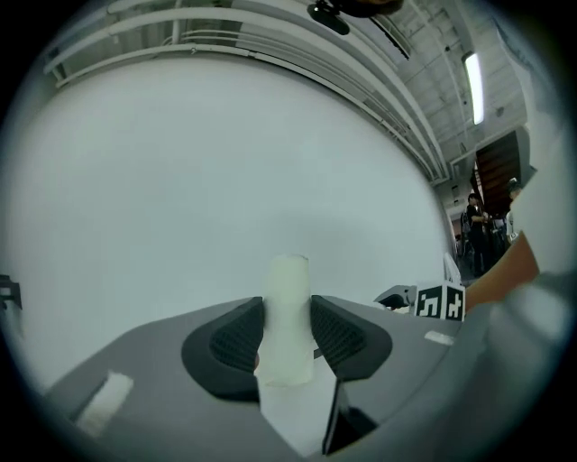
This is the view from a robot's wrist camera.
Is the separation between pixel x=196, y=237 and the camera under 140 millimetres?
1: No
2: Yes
1
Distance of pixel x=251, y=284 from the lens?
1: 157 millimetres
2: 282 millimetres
2
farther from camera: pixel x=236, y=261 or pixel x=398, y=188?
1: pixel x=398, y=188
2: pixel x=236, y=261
1
